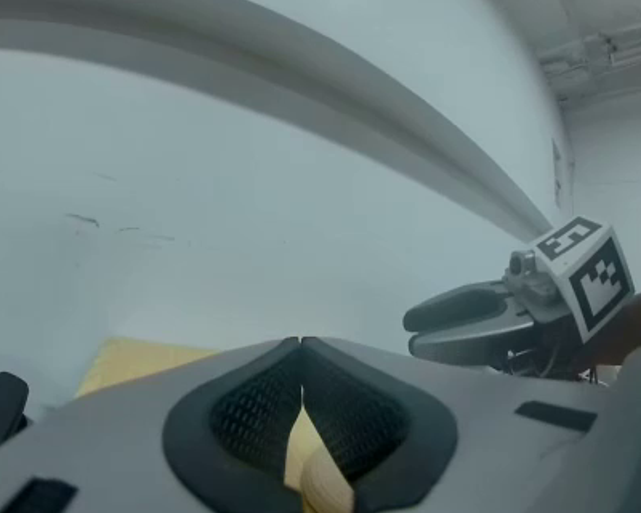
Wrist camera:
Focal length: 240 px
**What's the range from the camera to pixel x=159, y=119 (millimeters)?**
402 mm from the camera.

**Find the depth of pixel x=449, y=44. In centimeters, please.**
Looks like 63.4 cm.

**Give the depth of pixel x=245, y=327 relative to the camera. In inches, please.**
Pixel x=245, y=327 sits about 22.9 in away.

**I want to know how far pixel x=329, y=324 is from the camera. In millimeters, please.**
About 721 mm from the camera.

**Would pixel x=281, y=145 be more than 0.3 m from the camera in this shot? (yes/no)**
Yes.

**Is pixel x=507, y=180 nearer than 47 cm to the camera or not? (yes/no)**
No.

